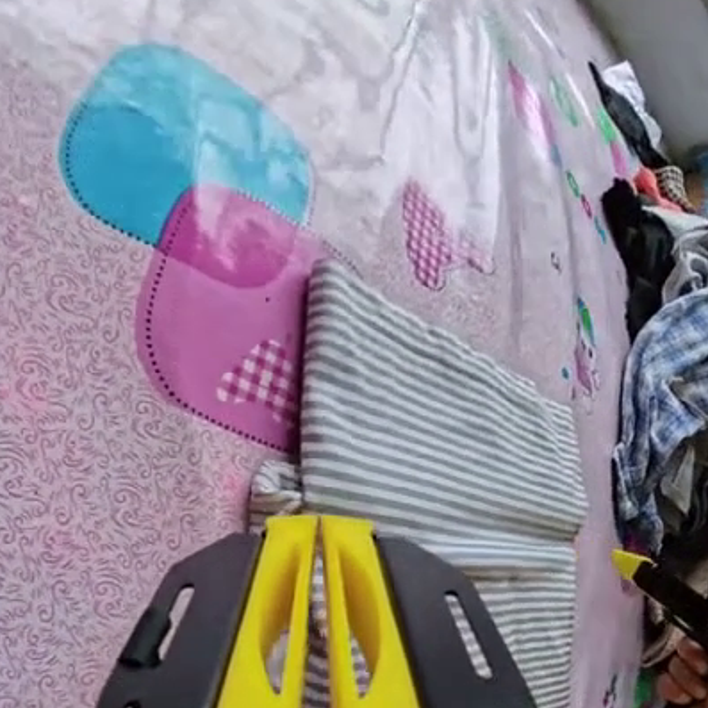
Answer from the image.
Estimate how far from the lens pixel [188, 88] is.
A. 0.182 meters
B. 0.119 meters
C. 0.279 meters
C. 0.279 meters
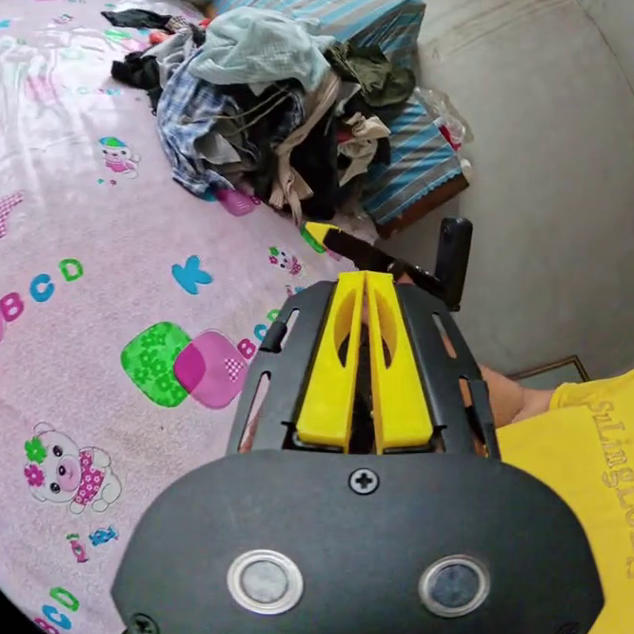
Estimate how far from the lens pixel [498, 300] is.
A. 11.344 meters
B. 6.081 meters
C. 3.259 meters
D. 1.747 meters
D. 1.747 meters
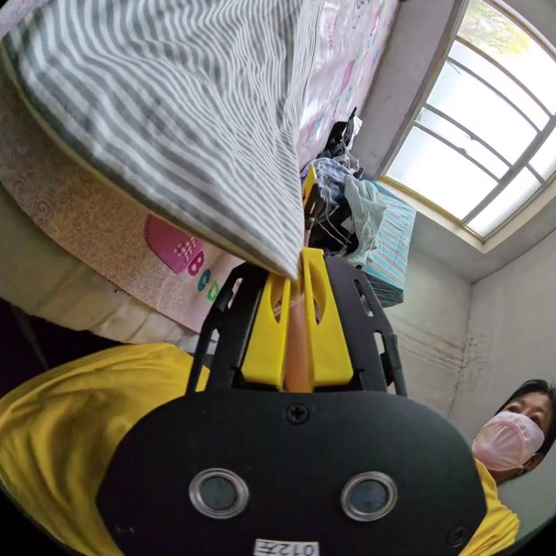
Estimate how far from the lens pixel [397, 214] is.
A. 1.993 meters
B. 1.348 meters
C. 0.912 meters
A. 1.993 meters
